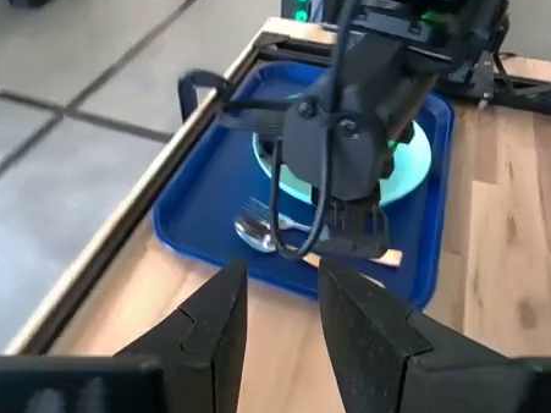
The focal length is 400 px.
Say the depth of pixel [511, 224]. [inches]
21.3 inches
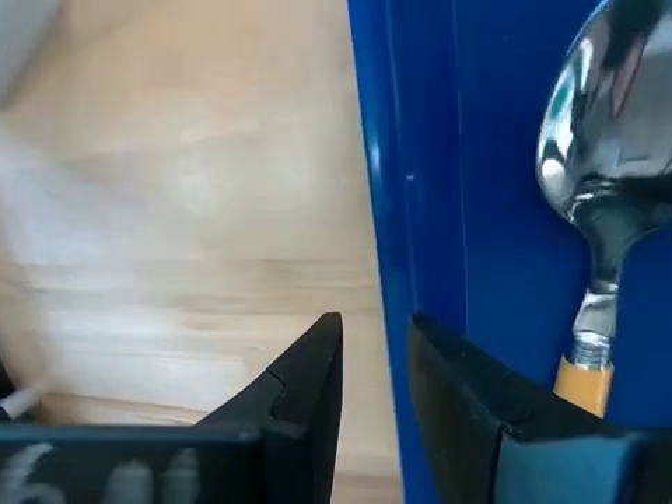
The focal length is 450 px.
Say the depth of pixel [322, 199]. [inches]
5.9 inches
